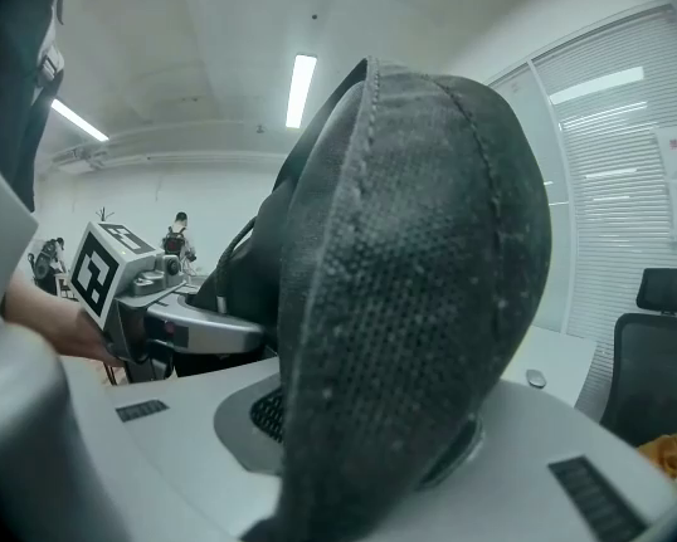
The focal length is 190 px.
[INFO] the surface at column 368, row 205 → the surface at column 205, row 165 length: 4.18 meters
[INFO] real distance the surface at column 398, row 142 to the surface at column 313, row 102: 3.37 meters
[INFO] the surface at column 183, row 203 behind the surface at column 398, row 142 (depth): 2.76 meters
